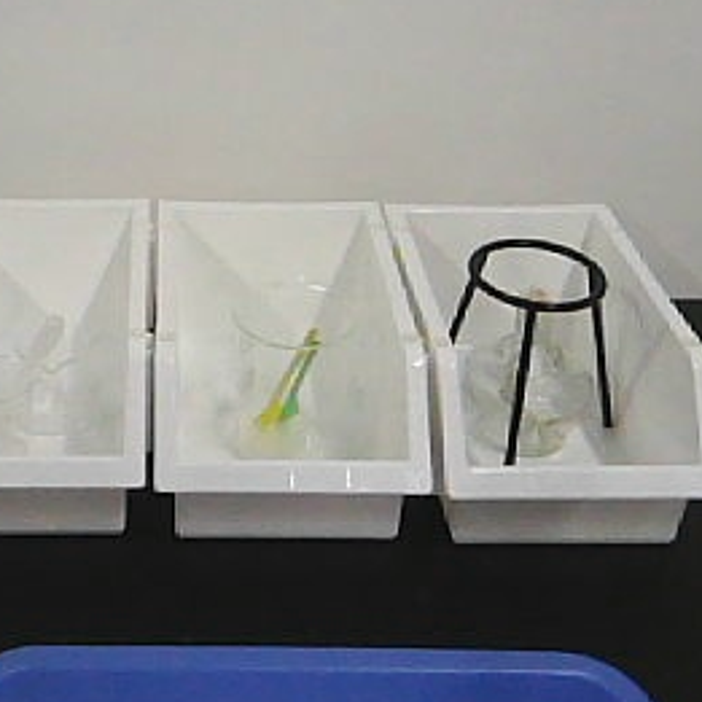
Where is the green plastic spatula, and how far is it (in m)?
(291, 410), 0.843 m
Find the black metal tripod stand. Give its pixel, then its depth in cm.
(477, 256), 90.9 cm
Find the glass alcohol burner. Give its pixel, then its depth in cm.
(493, 326), 93.9 cm
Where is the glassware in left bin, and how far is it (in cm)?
(39, 407), 87.6 cm
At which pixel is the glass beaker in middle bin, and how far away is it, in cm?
(286, 396), 83.7 cm
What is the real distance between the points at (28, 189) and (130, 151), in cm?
8.1
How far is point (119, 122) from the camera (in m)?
0.96
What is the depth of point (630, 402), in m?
0.84
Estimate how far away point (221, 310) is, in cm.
93.9
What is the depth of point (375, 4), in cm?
91.9
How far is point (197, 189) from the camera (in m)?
0.98
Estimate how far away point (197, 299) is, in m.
0.94
